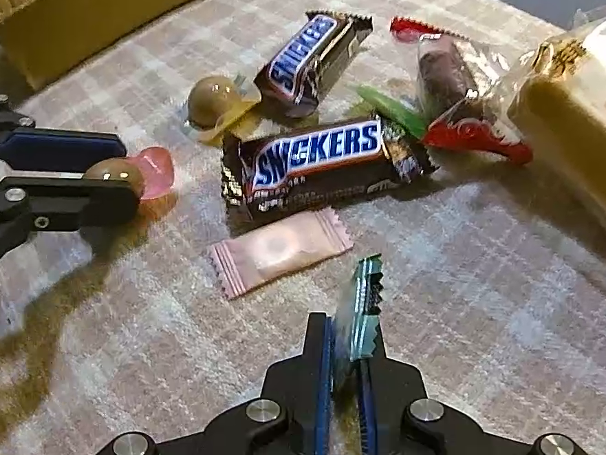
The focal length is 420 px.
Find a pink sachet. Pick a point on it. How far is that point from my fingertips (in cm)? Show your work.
Where the fingertips would meet: pixel (341, 337), depth ≈ 12.9 cm
Pink sachet: pixel (294, 243), depth ≈ 15.0 cm
Ahead = object depth − fingertip depth = 15.0 − 12.9 = 2.1 cm
Right of the fingertips ≈ -1.7 cm
Down from the fingertips ≈ -2.8 cm
Total distance = √(ahead² + right² + down²) = √(2.1² + (-1.7)² + (-2.8)²) = 3.9 cm
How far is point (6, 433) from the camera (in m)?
0.109
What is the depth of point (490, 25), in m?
0.234
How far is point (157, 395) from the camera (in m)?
0.122
